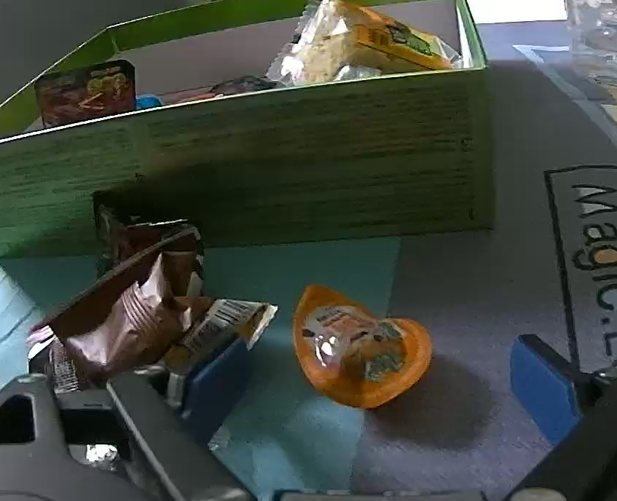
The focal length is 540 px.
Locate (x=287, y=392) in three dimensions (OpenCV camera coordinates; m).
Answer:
(-0.007, 0.044, 0.165)

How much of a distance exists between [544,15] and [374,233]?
0.659 m

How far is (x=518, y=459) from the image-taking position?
128 millimetres

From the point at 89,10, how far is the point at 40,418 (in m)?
0.673

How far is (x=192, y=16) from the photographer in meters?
0.364

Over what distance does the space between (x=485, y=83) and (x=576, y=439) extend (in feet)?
0.437

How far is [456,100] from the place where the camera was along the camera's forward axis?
0.570 ft

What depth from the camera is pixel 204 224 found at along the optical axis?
0.227m

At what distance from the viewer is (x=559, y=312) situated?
16.3 cm

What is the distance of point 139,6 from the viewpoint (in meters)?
0.604

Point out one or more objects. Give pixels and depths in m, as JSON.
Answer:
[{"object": "orange jelly cup", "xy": [363, 346], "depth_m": 0.146}]

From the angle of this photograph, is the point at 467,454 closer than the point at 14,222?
Yes

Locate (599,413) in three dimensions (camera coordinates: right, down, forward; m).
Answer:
(0.045, 0.027, 0.073)

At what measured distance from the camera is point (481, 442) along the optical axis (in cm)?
13.5

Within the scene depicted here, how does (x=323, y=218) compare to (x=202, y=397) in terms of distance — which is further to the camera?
(x=323, y=218)

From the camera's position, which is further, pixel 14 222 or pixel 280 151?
pixel 14 222

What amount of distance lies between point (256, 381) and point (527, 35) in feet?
1.128

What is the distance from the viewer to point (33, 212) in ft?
0.803
